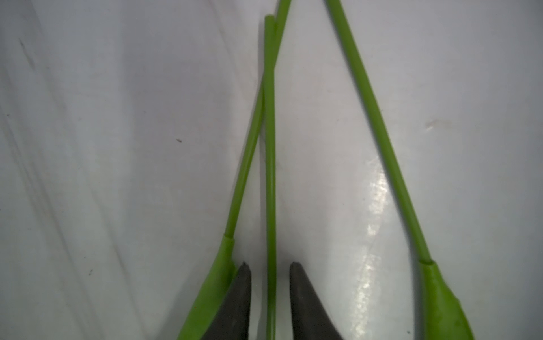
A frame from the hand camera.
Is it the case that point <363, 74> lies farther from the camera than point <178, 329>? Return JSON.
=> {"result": false}
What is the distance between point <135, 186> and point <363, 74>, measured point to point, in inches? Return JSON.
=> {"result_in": 5.0}
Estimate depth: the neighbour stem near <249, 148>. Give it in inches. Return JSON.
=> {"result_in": 3.7}
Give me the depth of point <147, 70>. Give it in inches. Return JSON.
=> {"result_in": 3.9}
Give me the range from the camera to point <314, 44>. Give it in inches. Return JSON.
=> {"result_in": 3.5}
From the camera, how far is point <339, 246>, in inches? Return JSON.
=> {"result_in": 3.7}
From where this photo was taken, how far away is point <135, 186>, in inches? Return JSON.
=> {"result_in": 4.2}
